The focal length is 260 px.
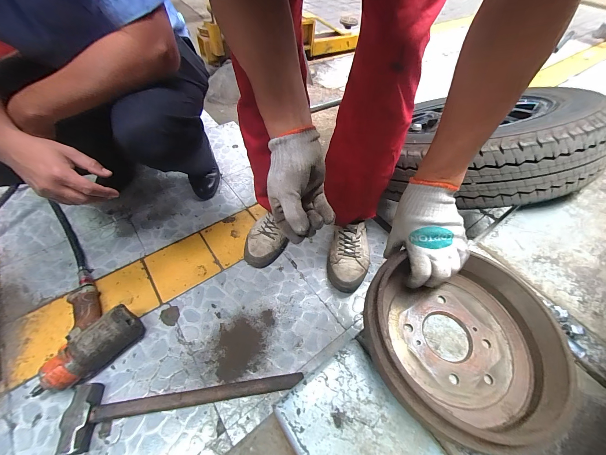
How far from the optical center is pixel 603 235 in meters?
0.535

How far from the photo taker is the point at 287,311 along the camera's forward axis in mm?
617

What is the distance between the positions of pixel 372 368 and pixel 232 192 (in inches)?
25.81

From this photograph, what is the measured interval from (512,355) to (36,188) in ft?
2.409

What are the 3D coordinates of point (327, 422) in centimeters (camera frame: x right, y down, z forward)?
(3.1, 24.0, 31.9)

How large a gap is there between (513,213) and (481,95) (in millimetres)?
374

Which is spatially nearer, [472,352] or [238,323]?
[472,352]

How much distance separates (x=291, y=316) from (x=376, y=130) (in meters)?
0.439

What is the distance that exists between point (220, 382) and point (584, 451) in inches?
21.72

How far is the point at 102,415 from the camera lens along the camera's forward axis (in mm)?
447

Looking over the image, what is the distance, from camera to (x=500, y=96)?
11.84 inches

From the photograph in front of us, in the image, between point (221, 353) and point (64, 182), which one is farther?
point (221, 353)

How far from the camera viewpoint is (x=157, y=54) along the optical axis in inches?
16.46

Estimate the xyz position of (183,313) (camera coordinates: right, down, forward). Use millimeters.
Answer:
(-276, 199, 597)

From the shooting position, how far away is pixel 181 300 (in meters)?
0.616

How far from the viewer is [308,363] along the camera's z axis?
547 millimetres

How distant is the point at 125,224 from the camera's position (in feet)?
2.361

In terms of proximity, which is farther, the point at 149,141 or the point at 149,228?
the point at 149,228

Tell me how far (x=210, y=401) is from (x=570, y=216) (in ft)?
2.731

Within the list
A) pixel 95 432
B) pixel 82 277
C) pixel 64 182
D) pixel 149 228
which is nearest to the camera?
pixel 64 182

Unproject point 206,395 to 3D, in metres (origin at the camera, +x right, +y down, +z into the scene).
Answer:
(-0.182, 0.316, 0.488)

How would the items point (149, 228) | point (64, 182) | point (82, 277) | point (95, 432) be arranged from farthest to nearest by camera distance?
point (149, 228)
point (82, 277)
point (95, 432)
point (64, 182)

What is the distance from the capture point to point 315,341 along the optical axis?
578mm
